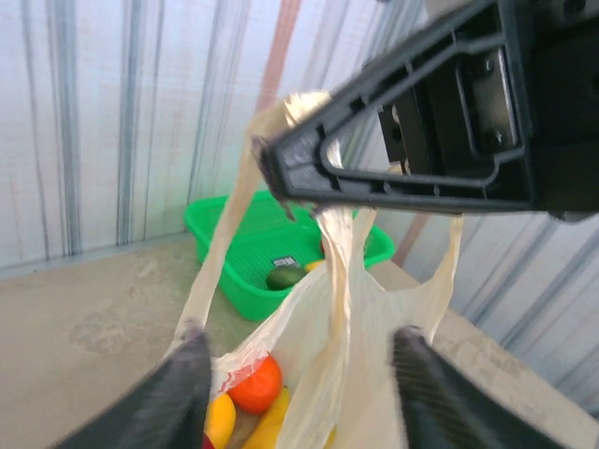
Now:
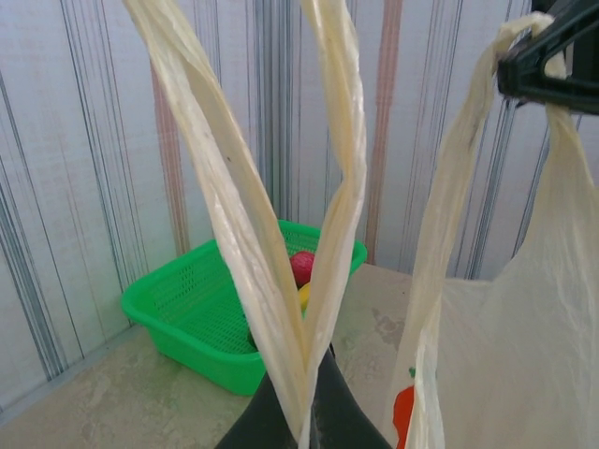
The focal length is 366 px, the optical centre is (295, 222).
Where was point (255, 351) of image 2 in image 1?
[267, 289]
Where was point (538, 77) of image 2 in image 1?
moved
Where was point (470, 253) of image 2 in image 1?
[489, 294]
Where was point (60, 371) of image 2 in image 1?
[125, 243]
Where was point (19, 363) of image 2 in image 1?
[102, 225]
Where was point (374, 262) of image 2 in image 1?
[403, 264]
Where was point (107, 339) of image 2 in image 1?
[164, 233]
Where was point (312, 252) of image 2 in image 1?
hidden
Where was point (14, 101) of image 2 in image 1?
[164, 33]
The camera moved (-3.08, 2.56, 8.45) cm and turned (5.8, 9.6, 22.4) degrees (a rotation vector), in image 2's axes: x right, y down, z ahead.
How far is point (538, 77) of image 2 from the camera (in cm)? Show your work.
In image 1: it moved, so can't triangulate
Estimated depth ≈ 15.5 cm
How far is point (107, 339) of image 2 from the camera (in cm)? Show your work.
In image 1: (164, 233)
Lens distortion: small
Without the rotation = (164, 233) rotated by (-5.8, -9.6, -22.4) degrees = (112, 338)
Parallax in x = 112 - 107 = 5 px, too small to triangulate
Estimated depth ≈ 59.1 cm
